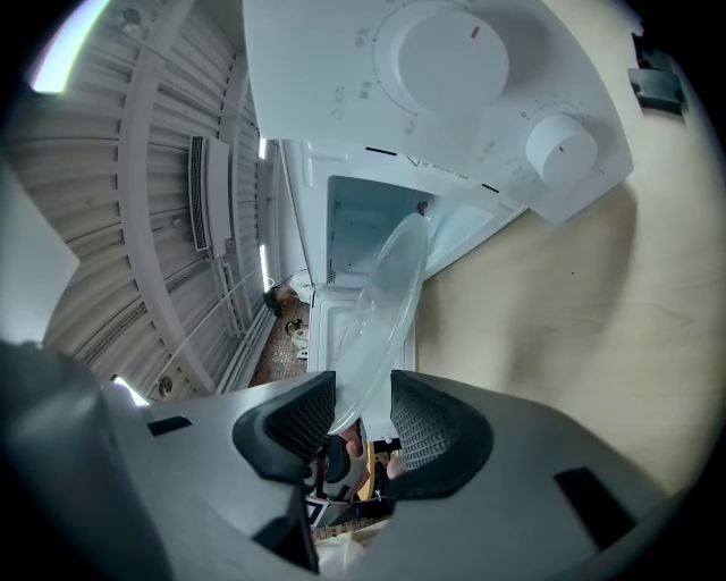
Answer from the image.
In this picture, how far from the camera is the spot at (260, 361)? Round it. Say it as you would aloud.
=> Three hundred eleven centimetres.
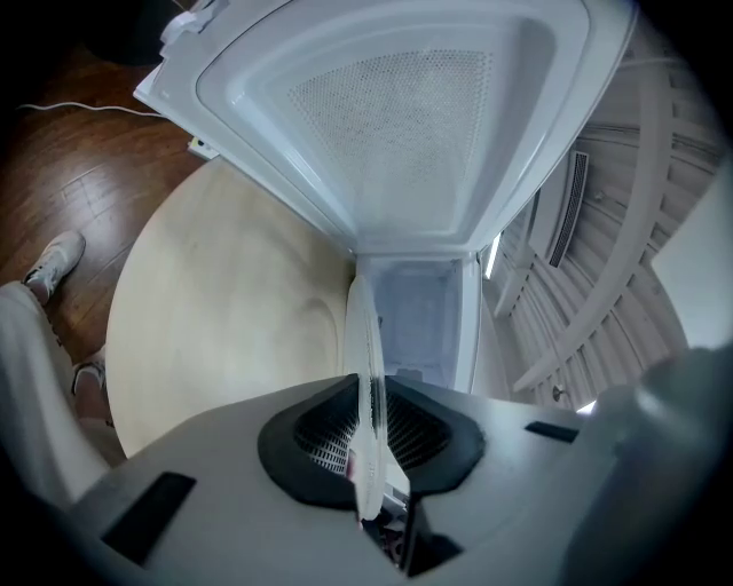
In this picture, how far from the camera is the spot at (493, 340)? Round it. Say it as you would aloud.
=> Two hundred ninety-one centimetres.
